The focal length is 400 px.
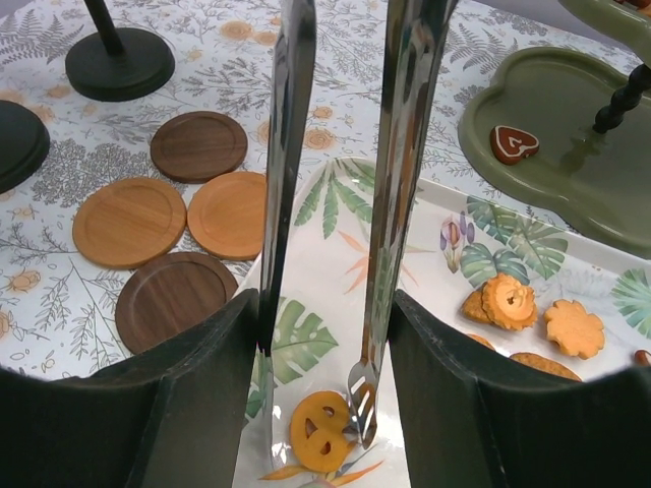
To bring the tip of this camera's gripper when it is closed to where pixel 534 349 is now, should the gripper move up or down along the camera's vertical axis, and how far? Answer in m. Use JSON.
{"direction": "down", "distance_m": 0.054}

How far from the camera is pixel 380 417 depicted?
261mm

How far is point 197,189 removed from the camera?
0.36 metres

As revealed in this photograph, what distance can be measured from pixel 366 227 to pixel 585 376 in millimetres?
195

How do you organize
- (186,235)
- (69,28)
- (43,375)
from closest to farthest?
1. (43,375)
2. (186,235)
3. (69,28)

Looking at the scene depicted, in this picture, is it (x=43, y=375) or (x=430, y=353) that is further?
(x=43, y=375)

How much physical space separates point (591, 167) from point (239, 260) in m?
0.36

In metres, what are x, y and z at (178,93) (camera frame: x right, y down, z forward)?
(-0.156, -0.164, 0.420)

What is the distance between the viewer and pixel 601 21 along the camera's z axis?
0.892ft

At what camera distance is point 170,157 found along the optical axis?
1.201 feet

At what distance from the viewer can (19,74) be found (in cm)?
41.9

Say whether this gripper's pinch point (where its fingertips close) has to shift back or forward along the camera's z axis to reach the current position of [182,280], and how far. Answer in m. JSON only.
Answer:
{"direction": "forward", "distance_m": 0.155}

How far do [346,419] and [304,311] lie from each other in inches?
3.20

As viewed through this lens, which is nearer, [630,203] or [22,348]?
[22,348]

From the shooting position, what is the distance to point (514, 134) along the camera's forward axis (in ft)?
1.31

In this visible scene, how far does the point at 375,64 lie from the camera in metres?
0.47

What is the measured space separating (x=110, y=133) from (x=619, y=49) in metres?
0.63

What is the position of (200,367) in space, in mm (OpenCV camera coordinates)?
(-25, 24, 81)

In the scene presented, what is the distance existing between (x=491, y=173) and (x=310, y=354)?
0.24 meters

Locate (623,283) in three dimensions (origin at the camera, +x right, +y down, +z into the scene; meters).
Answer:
(0.247, 0.029, 0.329)

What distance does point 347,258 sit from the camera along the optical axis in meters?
0.32

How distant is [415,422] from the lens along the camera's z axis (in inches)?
3.96

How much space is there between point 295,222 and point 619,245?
0.28m

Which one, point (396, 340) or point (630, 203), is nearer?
point (396, 340)

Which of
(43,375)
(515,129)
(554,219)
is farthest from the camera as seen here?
(515,129)

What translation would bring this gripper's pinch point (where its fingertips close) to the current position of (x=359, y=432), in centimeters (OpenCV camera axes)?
(2.3, 9.8, 10.4)

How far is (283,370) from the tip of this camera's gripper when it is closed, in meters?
0.14
